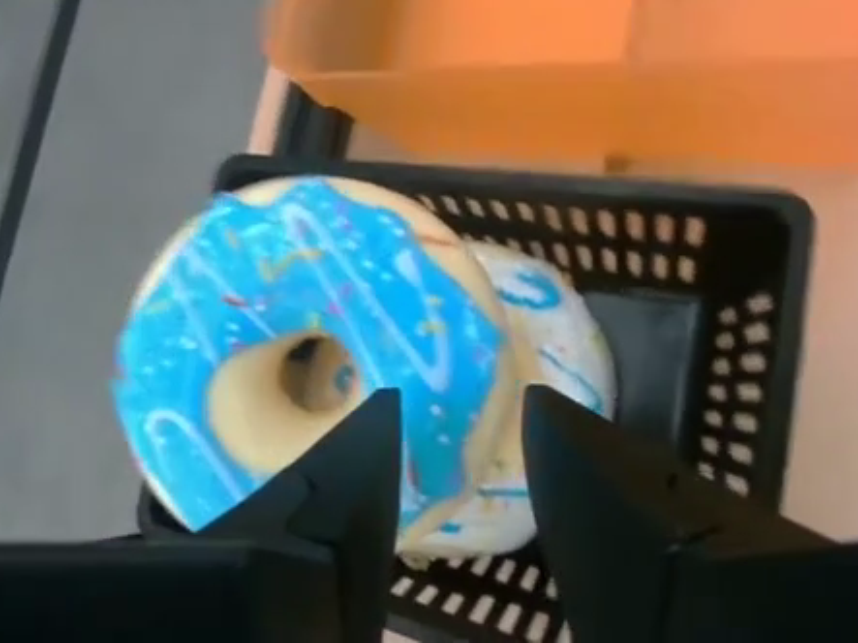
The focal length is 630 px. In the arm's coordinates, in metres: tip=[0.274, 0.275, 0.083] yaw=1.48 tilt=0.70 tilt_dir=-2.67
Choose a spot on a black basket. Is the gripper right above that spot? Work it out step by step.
Black basket: at (680, 256)
Where the gripper would land: (486, 412)
Gap right in the picture ≈ 0.036 m
Gap up in the picture ≈ 0.041 m
Picture right, in the arm's axes = (cos(yaw), sin(yaw)) = (cos(1.48), sin(1.48)) = (0.091, 0.996)
Picture up, in the arm's axes = (-sin(yaw), cos(yaw)) = (-0.996, 0.091)
Move = gap right * picture right + gap up * picture up = 0.036 * (0.091, 0.996) + 0.041 * (-0.996, 0.091) = (-0.038, 0.040) m
New position = tip + move = (0.274, 0.275) + (-0.038, 0.040) = (0.236, 0.315) m
Distance to move = sqrt((-0.038)^2 + 0.040^2) = 0.055 m
Lined up (within 0.02 m)? 0.055 >= 0.02, so no
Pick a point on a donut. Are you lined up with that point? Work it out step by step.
Donut: at (314, 264)
Where the gripper would land: (486, 412)
Gap right in the picture ≈ -0.028 m
Gap up in the picture ≈ 0.028 m
Picture right, in the arm's axes = (cos(yaw), sin(yaw)) = (cos(1.48), sin(1.48)) = (0.091, 0.996)
Picture up, in the arm's axes = (-sin(yaw), cos(yaw)) = (-0.996, 0.091)
Move = gap right * picture right + gap up * picture up = -0.028 * (0.091, 0.996) + 0.028 * (-0.996, 0.091) = (-0.030, -0.025) m
New position = tip + move = (0.274, 0.275) + (-0.030, -0.025) = (0.244, 0.250) m
Distance to move = sqrt((-0.030)^2 + (-0.025)^2) = 0.039 m
Lined up (within 0.02 m)? 0.039 >= 0.02, so no
